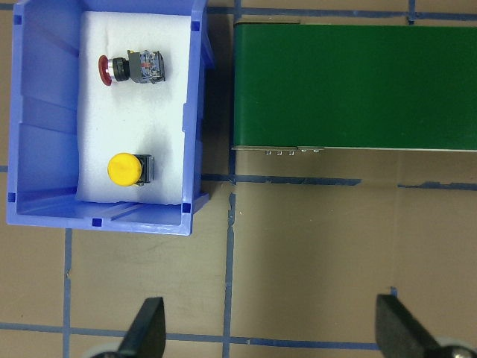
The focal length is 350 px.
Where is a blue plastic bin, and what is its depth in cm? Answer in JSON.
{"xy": [43, 164], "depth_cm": 40.8}
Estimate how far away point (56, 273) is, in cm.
51.0
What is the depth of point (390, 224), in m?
0.495
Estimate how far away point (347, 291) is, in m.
0.500
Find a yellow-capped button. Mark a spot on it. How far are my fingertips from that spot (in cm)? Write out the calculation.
Where the fingertips would meet: pixel (267, 304), depth: about 16.0 cm
Yellow-capped button: pixel (124, 168), depth: about 39.0 cm
Forward = object depth - fingertip depth = 39.0 - 16.0 = 23.0 cm
Right of the fingertips: about -14.3 cm
Down from the fingertips: about -7.1 cm
Total distance = sqrt(forward^2 + right^2 + down^2) = sqrt(23.0^2 + (-14.3)^2 + (-7.1)^2) = 28.0 cm
